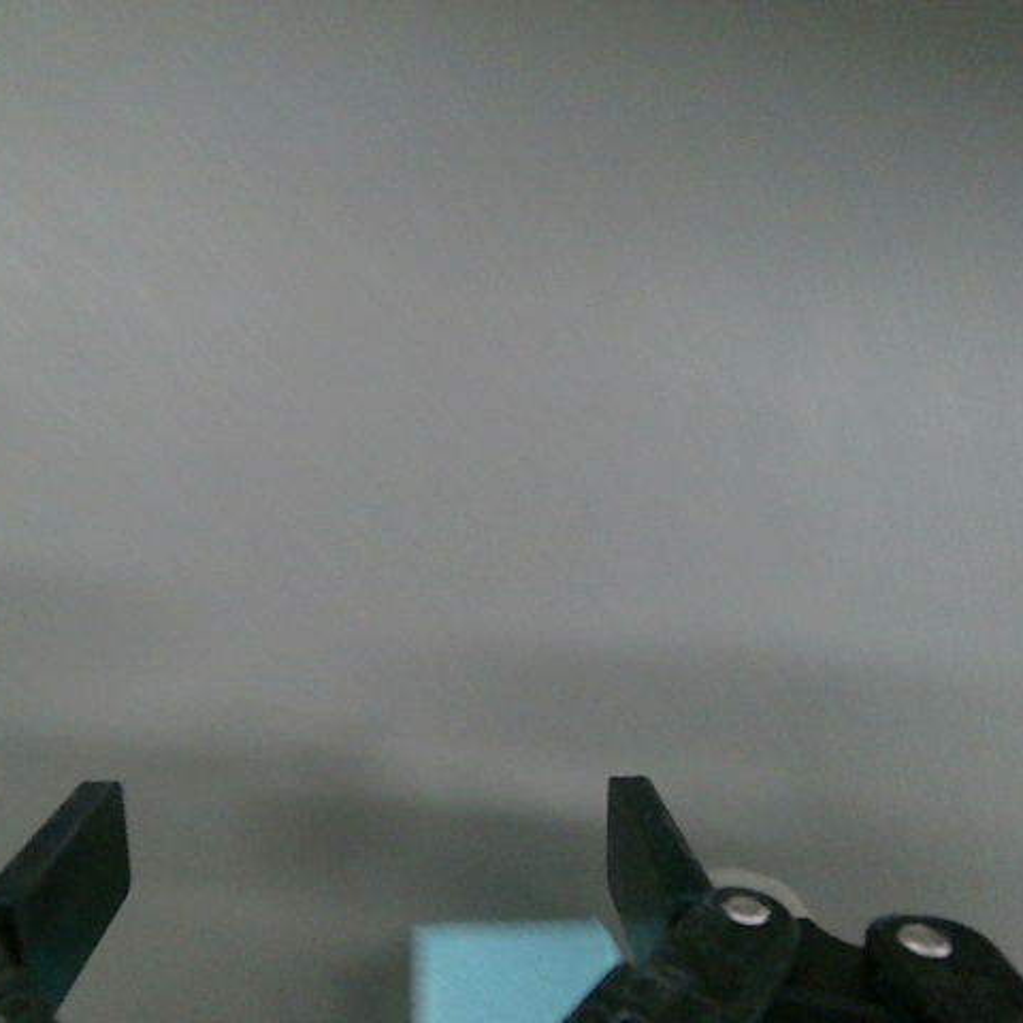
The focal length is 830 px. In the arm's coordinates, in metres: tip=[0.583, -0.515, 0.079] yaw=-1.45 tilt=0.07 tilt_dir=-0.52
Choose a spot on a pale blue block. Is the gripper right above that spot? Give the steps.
Pale blue block: at (474, 970)
Spot straight below the gripper: (377, 717)
Gap right in the picture ≈ 0.023 m
Gap up in the picture ≈ -0.049 m
Picture right, in the arm's axes = (cos(yaw), sin(yaw)) = (cos(-1.45), sin(-1.45)) = (0.121, -0.993)
Picture up, in the arm's axes = (-sin(yaw), cos(yaw)) = (0.993, 0.121)
Move = gap right × picture right + gap up × picture up = 0.023 × (0.121, -0.993) + (-0.049) × (0.993, 0.121) = (-0.046, -0.029) m
Goal = tip + move = (0.583, -0.515) + (-0.046, -0.029) = (0.537, -0.544) m
Length of the move = √((-0.046)² + (-0.029)²) = 0.054 m
Lined up (within 0.02 m)? 0.054 ≥ 0.02, so no
